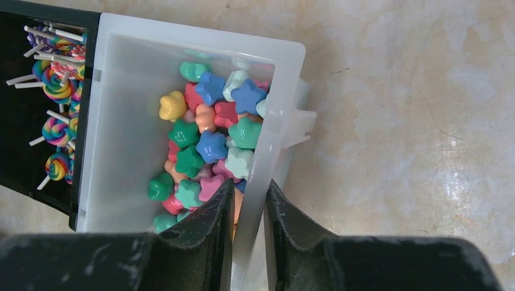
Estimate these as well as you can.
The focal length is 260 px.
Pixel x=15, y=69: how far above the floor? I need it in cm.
6.5
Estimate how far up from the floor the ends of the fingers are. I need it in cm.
5.4
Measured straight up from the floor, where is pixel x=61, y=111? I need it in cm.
3.5
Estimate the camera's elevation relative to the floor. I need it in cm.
18.7
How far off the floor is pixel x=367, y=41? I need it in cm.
0.0
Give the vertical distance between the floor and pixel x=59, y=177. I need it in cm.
3.9
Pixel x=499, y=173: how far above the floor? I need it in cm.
0.0
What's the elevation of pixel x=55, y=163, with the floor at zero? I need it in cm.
3.7
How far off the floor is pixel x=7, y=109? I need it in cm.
6.9
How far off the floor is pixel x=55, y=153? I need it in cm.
3.2
